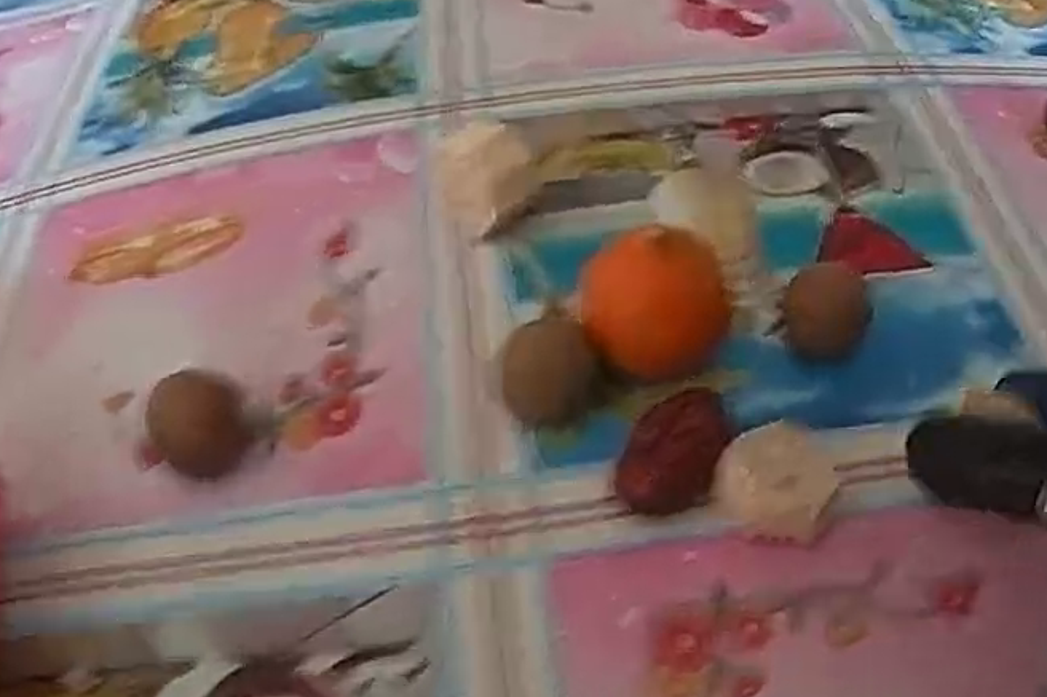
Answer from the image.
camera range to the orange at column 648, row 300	200 mm.
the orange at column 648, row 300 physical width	31 mm.
